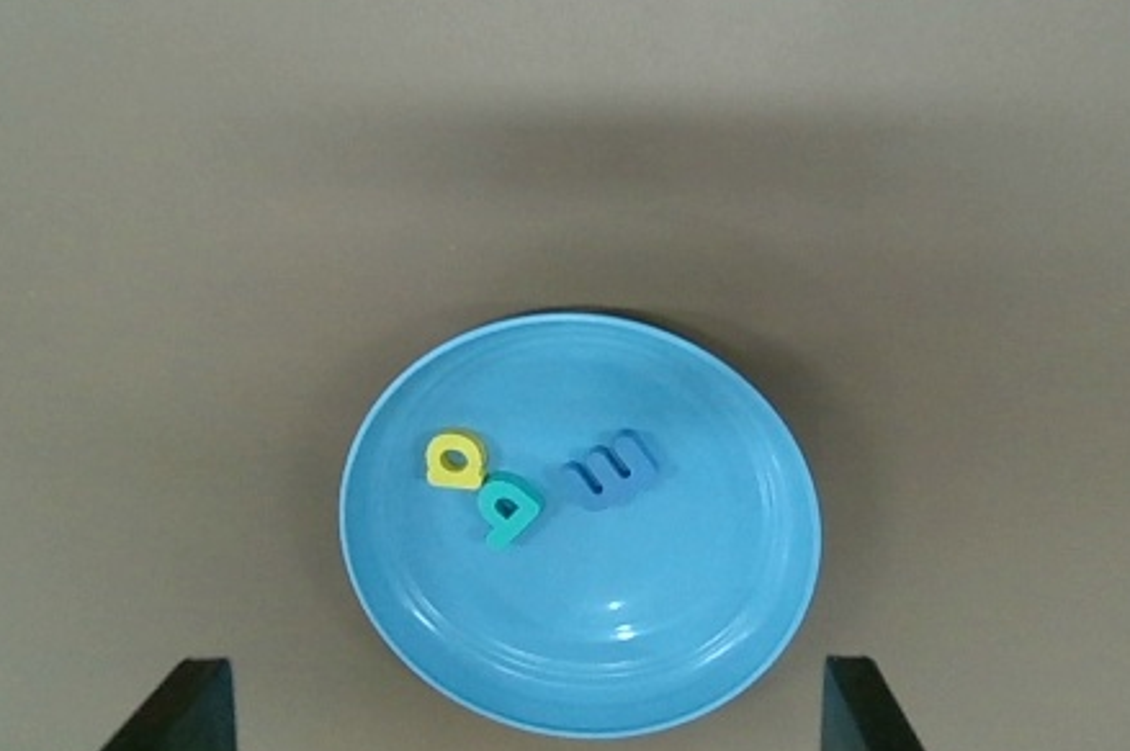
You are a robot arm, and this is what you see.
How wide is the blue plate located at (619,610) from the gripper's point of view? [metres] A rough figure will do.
Just about 0.19 metres.
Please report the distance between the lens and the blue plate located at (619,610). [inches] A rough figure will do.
Somewhere near 17 inches.
